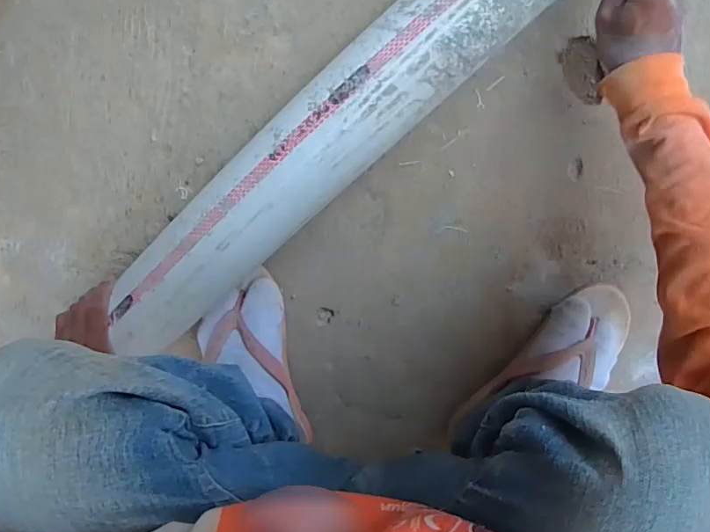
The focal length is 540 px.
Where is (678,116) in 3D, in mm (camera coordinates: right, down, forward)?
(222, -94, 310)

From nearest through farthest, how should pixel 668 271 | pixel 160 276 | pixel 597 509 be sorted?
1. pixel 597 509
2. pixel 668 271
3. pixel 160 276

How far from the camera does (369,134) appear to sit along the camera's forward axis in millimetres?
415

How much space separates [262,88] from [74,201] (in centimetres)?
26.3

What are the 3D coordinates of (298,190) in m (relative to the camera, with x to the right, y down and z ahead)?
(-0.046, -0.061, 0.437)

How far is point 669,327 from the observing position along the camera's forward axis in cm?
32.1

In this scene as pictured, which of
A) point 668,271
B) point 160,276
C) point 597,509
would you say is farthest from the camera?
point 160,276

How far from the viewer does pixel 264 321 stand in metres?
0.535

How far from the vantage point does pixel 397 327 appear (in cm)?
55.8

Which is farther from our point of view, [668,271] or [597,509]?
[668,271]

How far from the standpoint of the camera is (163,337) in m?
0.516

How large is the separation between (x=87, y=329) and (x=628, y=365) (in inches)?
22.98

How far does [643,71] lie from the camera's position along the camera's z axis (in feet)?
1.043

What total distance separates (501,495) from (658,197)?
226 mm

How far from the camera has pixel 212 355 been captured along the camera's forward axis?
22.10 inches

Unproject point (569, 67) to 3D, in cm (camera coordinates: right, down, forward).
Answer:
(20.4, -18.0, 45.5)

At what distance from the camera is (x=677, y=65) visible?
0.315m

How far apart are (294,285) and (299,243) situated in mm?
47

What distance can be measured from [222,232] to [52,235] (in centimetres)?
28.8

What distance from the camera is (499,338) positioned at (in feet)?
1.801

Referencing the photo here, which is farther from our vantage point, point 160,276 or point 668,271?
point 160,276

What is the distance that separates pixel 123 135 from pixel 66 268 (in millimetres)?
192
